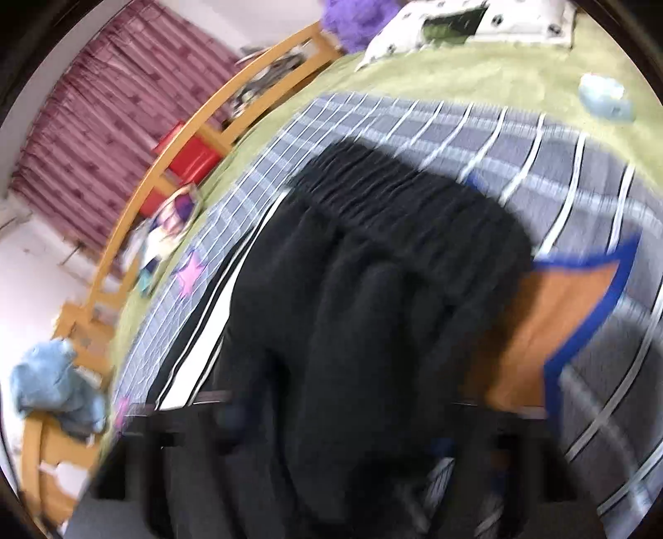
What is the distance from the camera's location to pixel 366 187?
0.109 metres

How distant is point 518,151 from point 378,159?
0.107 metres

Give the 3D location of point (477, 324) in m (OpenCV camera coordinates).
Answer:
(0.045, 0.013, 0.071)

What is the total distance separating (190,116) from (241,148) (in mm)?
1591

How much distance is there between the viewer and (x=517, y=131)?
0.411ft

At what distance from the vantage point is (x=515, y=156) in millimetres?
125

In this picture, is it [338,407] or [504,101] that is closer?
[338,407]

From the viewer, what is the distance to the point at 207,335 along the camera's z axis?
0.204m

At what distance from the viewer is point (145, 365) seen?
0.403m

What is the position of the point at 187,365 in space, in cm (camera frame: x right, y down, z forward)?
(-14.7, 8.1, 21.2)

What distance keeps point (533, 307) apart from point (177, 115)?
2.536 meters

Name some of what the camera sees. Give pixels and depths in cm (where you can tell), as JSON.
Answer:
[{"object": "white pillow", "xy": [476, 20]}, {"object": "gathered waistband", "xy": [394, 178], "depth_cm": 10.6}, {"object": "pants", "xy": [373, 248], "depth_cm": 9.7}]

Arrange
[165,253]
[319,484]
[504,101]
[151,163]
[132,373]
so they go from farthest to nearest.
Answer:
[151,163] → [165,253] → [132,373] → [504,101] → [319,484]

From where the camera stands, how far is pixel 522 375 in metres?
0.081

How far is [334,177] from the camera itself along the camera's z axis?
120mm

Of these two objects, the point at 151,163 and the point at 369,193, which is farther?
the point at 151,163

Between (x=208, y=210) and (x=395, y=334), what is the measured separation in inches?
27.84

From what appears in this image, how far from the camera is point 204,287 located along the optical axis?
1.132 feet
